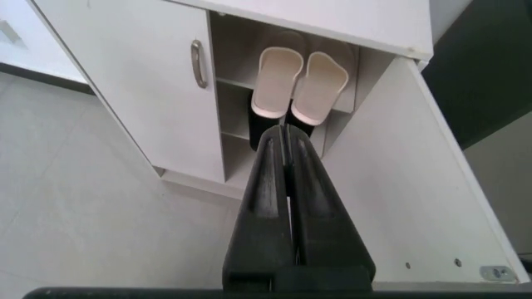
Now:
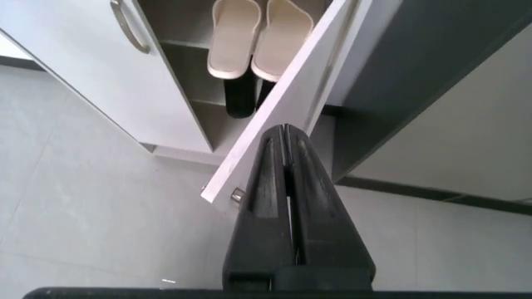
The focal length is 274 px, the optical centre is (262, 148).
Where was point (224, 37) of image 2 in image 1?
[269, 81]
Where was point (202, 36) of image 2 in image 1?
[244, 77]
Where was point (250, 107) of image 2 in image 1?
hidden
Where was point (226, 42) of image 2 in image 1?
[270, 86]
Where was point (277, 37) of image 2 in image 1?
[314, 86]
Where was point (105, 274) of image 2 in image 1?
hidden
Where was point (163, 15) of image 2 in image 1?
[215, 56]
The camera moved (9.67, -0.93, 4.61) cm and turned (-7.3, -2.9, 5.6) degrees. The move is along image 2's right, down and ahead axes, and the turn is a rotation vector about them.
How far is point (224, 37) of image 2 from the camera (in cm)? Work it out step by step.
Same point in image 1: (269, 81)
Lens distortion: small
Corrected for the turn = (269, 81) rotated by (7.3, 2.9, -5.6) degrees = (275, 41)
Parallax in x = 275 - 224 = 51 px
Pixels from centre = 275 - 262 = 13 px
Depth = (focal length * move right - pixels from centre * move ahead) / parallax = (274 * 9.67 - 13 * 4.61) / 51 = (2649.58 - 59.93) / 51 = 2589.65 / 51 = 50.8 cm
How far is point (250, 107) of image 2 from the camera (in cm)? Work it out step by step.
Same point in image 1: hidden, so can't triangulate
Depth: about 75.0 cm
